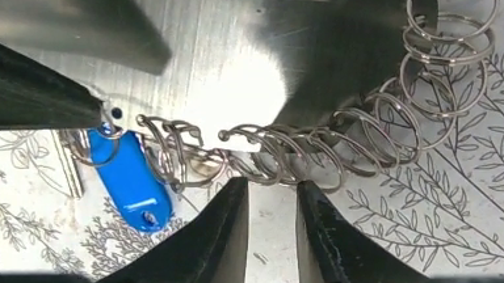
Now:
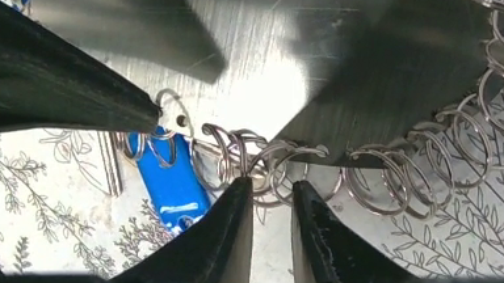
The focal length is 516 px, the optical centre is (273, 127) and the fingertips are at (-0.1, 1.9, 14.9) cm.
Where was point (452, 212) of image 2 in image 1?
[405, 181]
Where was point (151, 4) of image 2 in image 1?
[90, 1]
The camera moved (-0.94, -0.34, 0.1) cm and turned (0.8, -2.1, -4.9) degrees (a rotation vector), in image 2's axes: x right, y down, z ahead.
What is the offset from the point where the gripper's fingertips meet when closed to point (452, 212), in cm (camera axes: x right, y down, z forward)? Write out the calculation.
Same point in image 1: (405, 181)
Lens distortion: small
Corrected for the turn = (405, 181) rotated by (-0.8, 2.1, 4.9) degrees = (420, 201)
Parallax in x = 420 − 452 = -32 px
Pixels from centre = 420 − 273 = 147 px
Depth = (focal length × move right − pixels from centre × move ahead) ÷ parallax = (516 × (-0.94) − 147 × 0.1) ÷ (-32) = (-485.04 − 14.7) ÷ (-32) = -499.74 ÷ (-32) = 15.6 cm
Right of the camera = (x − centre x) × depth ÷ focal length = (452 − 273) × 15.6 ÷ 516 = 5.4 cm
Down from the camera = (y − centre y) × depth ÷ focal length = (212 − 127) × 15.6 ÷ 516 = 2.6 cm
Offset = (right, down, depth) − fingertips = (5.4, 2.6, 15.6) − (-0.1, 1.9, 14.9) = (5.5, 0.7, 0.7) cm
Between the fingers? no
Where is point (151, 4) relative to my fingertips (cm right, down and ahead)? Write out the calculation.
Same point in image 1: (90, 1)
Lens distortion: small
Corrected for the turn = (90, 1) rotated by (-0.8, 2.1, 4.9) degrees = (122, -4)
Parallax in x = 122 − 151 = -29 px
Pixels from centre = 122 − 273 = -151 px
Depth = (focal length × move right − pixels from centre × move ahead) ÷ parallax = (516 × (-0.94) − (-151) × 0.1) ÷ (-29) = (-485.04 − (-15.1)) ÷ (-29) = -469.94 ÷ (-29) = 16.2 cm
Right of the camera = (x − centre x) × depth ÷ focal length = (151 − 273) × 16.2 ÷ 516 = -3.8 cm
Down from the camera = (y − centre y) × depth ÷ focal length = (4 − 127) × 16.2 ÷ 516 = -3.9 cm
Offset = (right, down, depth) − fingertips = (-3.8, -3.9, 16.2) − (-0.1, 1.9, 14.9) = (-3.7, -5.8, 1.3) cm
Between the fingers? no
